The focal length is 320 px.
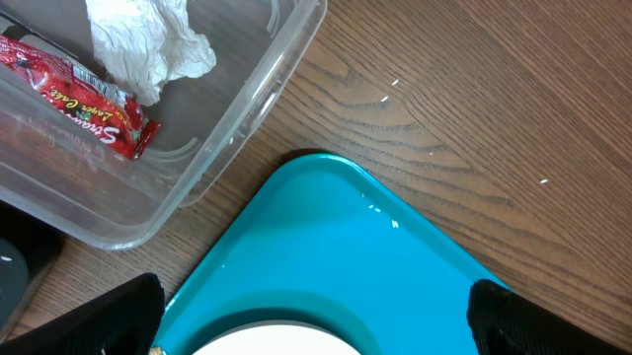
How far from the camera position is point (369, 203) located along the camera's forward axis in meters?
0.256

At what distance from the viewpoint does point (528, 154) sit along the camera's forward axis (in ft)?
0.896

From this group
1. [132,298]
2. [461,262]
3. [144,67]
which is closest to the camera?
[132,298]

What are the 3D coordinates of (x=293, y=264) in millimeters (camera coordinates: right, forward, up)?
(-19, 258, -69)

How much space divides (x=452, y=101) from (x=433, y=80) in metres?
0.024

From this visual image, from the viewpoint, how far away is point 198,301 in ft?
0.826

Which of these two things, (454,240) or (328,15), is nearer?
(328,15)

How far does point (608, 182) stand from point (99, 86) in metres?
0.411

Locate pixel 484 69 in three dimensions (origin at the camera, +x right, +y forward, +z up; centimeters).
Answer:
(13.4, 25.5, 8.8)

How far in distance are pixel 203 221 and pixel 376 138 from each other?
147 millimetres

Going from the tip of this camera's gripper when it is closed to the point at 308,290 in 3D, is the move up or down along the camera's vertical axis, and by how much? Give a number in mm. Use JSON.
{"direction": "down", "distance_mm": 58}

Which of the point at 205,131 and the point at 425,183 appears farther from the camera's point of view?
the point at 425,183

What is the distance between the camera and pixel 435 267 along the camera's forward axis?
0.905 ft

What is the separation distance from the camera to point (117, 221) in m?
0.230

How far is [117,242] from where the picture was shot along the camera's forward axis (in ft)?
0.434

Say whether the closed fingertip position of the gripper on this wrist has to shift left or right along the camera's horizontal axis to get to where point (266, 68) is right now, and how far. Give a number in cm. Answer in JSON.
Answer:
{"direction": "left", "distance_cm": 2.0}

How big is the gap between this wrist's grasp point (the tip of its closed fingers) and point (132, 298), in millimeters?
48

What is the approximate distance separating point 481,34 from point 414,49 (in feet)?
0.187

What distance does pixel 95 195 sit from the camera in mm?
226

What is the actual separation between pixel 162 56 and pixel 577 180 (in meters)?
0.345

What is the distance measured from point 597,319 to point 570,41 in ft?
0.874

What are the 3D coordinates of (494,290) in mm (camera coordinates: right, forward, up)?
(47, 84, -30)

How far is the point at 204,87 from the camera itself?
0.225 metres

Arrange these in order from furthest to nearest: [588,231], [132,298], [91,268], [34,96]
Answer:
[588,231] > [91,268] > [34,96] > [132,298]

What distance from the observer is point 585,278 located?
0.304 meters

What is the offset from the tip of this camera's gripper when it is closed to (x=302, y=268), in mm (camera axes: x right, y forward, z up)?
(-11, 164, -39)

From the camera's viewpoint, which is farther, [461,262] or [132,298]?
[461,262]
